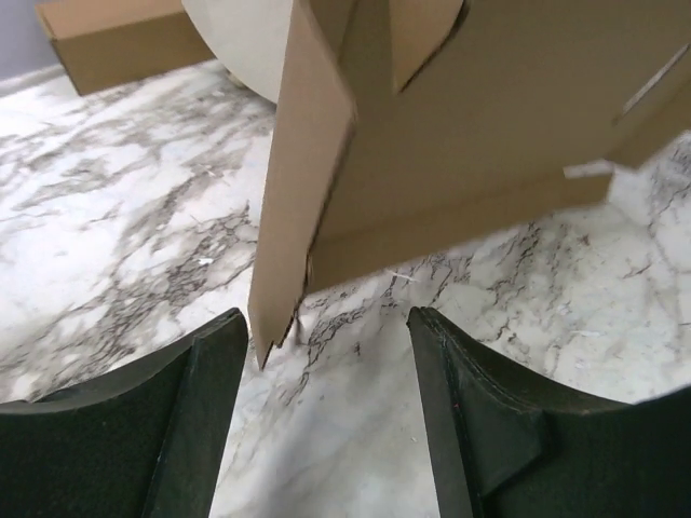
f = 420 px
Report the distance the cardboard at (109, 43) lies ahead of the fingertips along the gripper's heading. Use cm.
31.4
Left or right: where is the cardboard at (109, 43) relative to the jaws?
left
